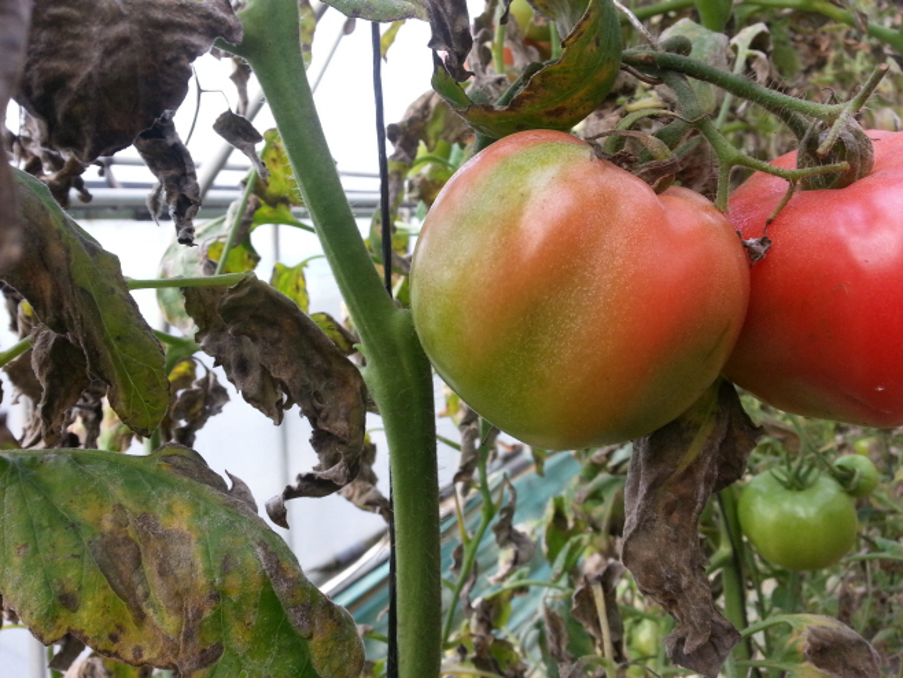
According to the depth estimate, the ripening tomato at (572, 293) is 10 inches from the camera.
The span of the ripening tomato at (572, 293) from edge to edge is 3 inches.
